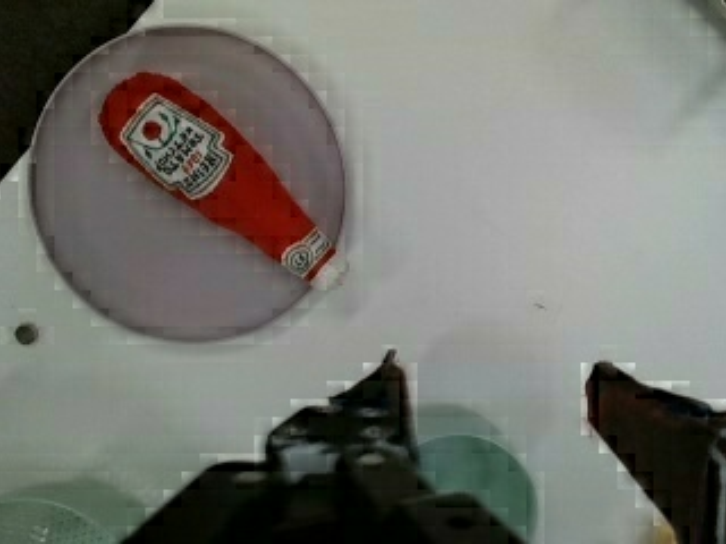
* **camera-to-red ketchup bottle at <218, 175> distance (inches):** 18.7
